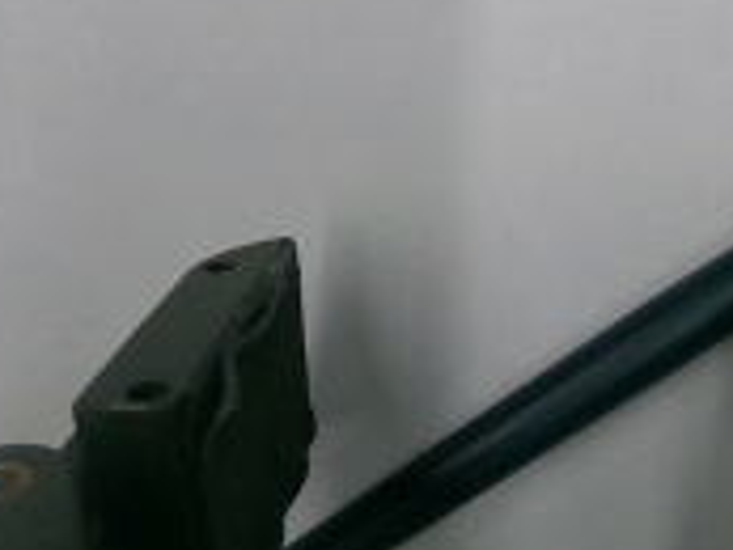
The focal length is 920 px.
Operator: Where along the depth axis is point (472, 289), counting from the camera?
Robot: It's 108mm away.
Operator: Where along the depth axis is point (688, 488), counting from the camera?
Robot: It's 102mm away.
Operator: Where along the depth axis is point (722, 471), counting from the camera?
Robot: It's 101mm away.
